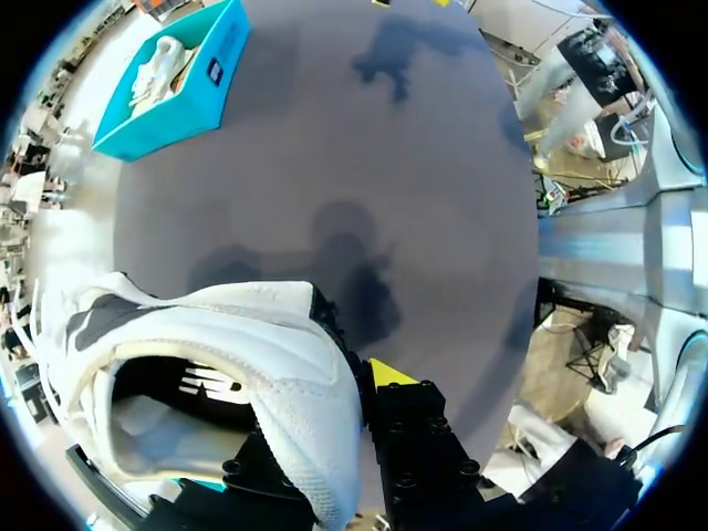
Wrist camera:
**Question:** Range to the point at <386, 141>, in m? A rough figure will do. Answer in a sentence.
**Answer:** From where the picture was taken, the point at <386, 141> is about 0.35 m away.

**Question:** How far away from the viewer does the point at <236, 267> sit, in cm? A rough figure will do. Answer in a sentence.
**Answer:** The range from the camera to the point at <236, 267> is 36 cm.

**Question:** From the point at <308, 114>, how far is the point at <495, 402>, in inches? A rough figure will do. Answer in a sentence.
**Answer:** Measured point to point, the point at <308, 114> and the point at <495, 402> are 28 in apart.

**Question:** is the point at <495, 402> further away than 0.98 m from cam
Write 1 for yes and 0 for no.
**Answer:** 0

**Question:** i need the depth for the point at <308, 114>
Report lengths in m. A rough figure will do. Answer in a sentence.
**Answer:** The point at <308, 114> is at a depth of 0.34 m.

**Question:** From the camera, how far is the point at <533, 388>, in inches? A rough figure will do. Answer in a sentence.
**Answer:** The depth of the point at <533, 388> is 51 in.

